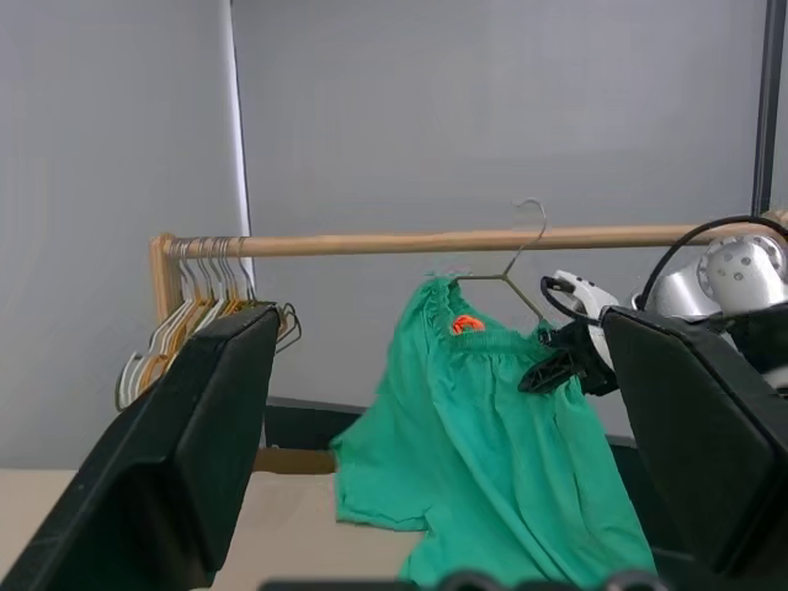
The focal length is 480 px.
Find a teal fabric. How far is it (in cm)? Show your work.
Location: (505, 474)
Edges: (378, 394), (627, 568)
Size in pixels = √((627 − 378)² + (568 − 394)²) = 304 px
Actual size ≈ 33.2 cm
Depth = focal length × actual size / size in pixels = 480 × 33.2 / 304 = 52.4 cm
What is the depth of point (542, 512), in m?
0.466
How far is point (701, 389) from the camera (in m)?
0.071
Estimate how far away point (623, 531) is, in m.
0.427
